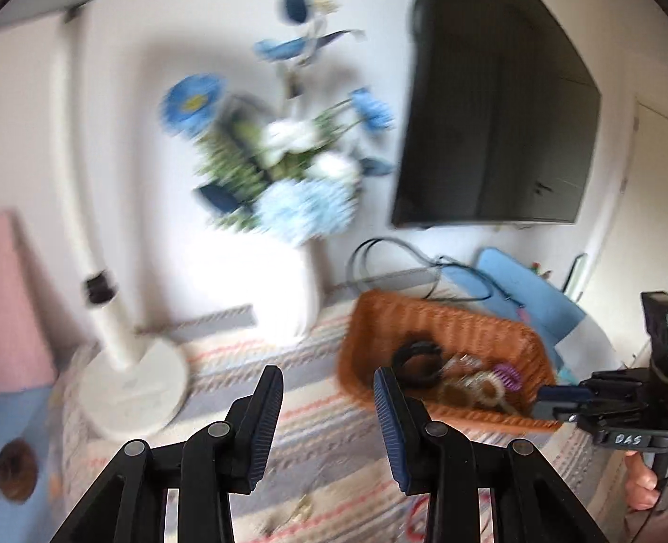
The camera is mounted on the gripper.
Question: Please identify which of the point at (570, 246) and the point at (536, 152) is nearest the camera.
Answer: the point at (536, 152)

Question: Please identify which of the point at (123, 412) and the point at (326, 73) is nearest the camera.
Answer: the point at (123, 412)

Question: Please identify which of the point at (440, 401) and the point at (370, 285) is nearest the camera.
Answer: the point at (440, 401)

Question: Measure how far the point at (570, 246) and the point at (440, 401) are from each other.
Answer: 165.4 cm

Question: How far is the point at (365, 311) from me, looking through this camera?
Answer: 39.0 cm

